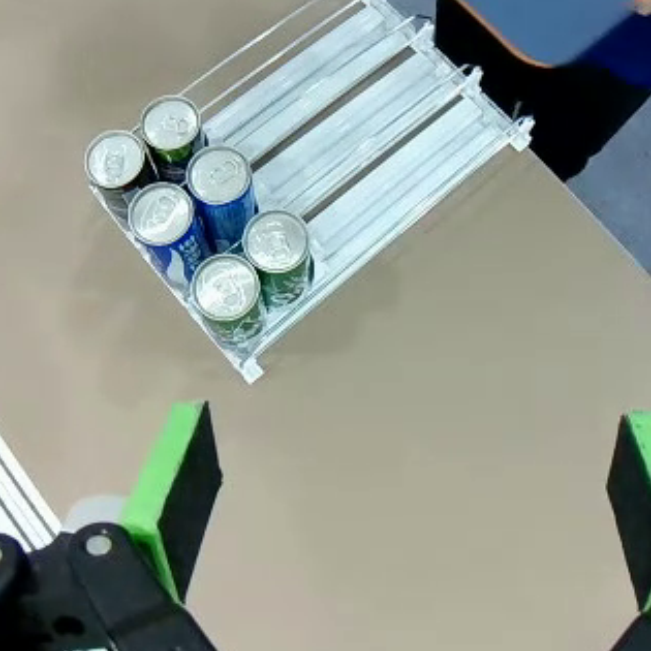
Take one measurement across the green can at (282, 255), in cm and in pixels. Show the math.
Physical size ≈ 4.4 cm
Opposite edges: (255, 267), (308, 245)
Size in the image = √((308 - 255)² + (267 - 245)²) = 57 px
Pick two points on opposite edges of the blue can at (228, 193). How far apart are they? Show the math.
Physical size ≈ 4.2 cm
Opposite edges: (196, 207), (250, 185)
Size in the image = √((250 - 196)² + (207 - 185)²) = 58 px
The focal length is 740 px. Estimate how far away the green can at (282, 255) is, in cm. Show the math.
Depth = focal length × physical size / size in the image = 740 × 4.4 / 57 = 57.1 cm
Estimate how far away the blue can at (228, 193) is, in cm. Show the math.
Depth = focal length × physical size / size in the image = 740 × 4.2 / 58 = 53.6 cm
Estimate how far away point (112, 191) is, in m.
0.583
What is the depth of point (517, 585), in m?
0.620
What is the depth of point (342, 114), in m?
0.754
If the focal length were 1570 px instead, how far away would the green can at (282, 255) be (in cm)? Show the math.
Depth = focal length × physical size / size in the image = 1570 × 4.4 / 57 = 121.2 cm
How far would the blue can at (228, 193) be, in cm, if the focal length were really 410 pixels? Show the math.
Depth = focal length × physical size / size in the image = 410 × 4.2 / 58 = 29.7 cm
